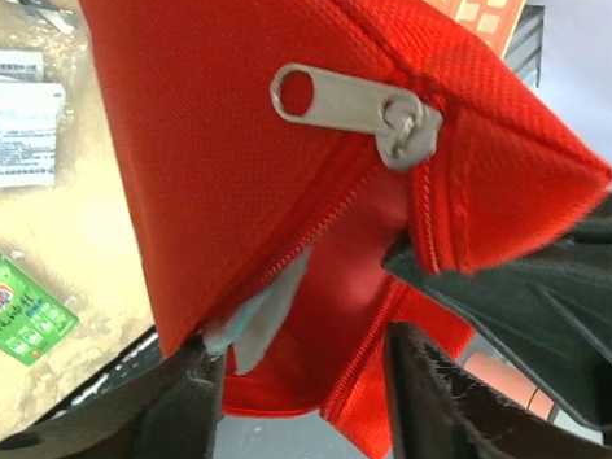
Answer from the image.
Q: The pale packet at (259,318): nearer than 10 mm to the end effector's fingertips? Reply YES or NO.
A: NO.
